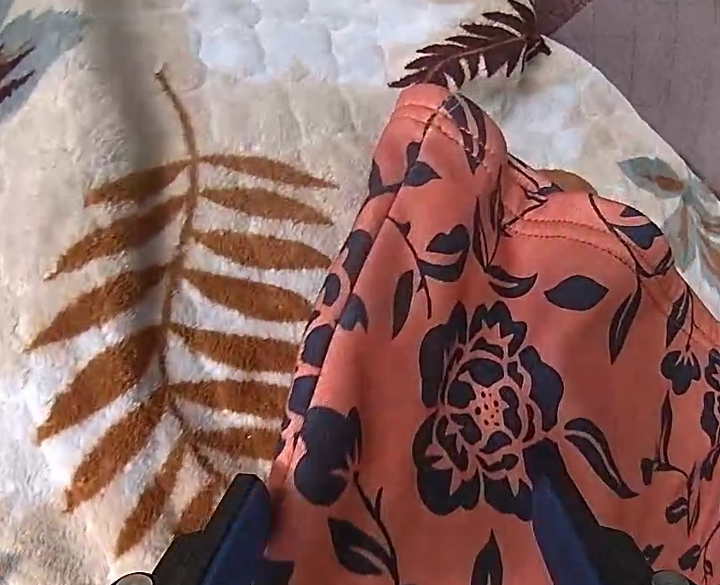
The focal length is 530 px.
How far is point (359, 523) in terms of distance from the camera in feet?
0.436

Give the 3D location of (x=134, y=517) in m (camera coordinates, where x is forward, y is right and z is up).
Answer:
(0.132, -0.066, -0.063)

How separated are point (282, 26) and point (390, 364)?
0.152 meters

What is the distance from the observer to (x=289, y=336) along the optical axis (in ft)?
0.579

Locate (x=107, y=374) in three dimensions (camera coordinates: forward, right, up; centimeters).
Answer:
(13.8, -7.3, -2.2)

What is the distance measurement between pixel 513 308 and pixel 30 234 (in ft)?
0.521

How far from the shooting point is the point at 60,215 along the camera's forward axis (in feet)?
0.461

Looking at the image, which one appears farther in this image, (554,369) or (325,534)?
(554,369)

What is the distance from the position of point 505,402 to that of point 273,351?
0.078 m

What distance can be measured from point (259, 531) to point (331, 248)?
11.2 centimetres

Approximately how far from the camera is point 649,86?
1.089ft

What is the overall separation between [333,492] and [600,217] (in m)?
0.134

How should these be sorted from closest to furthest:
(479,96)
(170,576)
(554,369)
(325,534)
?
(170,576)
(325,534)
(554,369)
(479,96)

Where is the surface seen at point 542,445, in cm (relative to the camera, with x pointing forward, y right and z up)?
(16.6, 6.2, -5.1)

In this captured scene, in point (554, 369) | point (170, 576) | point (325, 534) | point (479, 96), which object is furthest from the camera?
point (479, 96)

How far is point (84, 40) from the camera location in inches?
5.86

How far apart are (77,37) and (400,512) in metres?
0.187

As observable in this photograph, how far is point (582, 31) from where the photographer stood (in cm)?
31.9

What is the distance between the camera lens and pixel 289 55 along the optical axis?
205 mm

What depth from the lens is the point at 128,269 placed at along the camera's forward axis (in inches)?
5.86

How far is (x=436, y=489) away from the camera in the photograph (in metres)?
0.150

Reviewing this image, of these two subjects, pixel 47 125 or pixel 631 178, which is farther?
pixel 631 178

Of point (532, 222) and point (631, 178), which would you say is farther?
point (631, 178)
